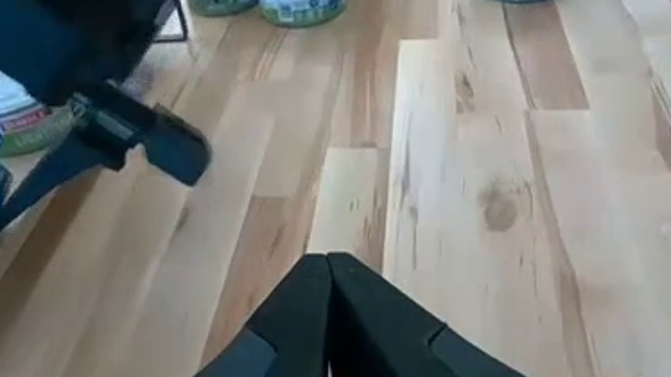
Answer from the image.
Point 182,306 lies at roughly 0.317 m from the camera.
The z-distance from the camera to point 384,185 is 0.373 m.
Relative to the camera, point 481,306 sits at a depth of 0.304 m.
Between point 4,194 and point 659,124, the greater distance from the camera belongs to point 659,124.
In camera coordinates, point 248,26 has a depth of 0.550 m.
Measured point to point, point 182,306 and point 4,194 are 0.109 m apart.
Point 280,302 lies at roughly 0.082 m from the camera.
